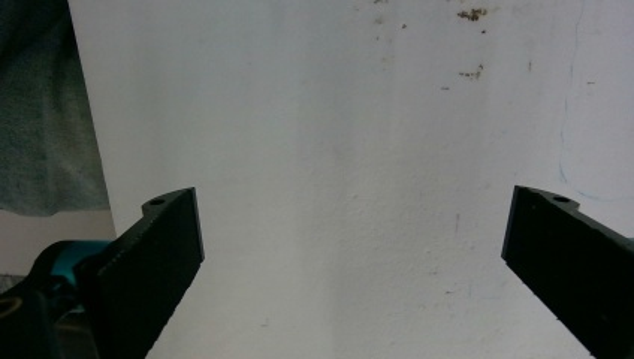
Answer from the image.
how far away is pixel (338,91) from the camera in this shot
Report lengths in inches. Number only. 7.9
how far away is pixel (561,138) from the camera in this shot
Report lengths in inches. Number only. 8.1
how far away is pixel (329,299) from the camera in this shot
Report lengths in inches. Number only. 9.3
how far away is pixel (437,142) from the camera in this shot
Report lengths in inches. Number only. 8.2
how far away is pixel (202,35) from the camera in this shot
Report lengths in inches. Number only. 7.7
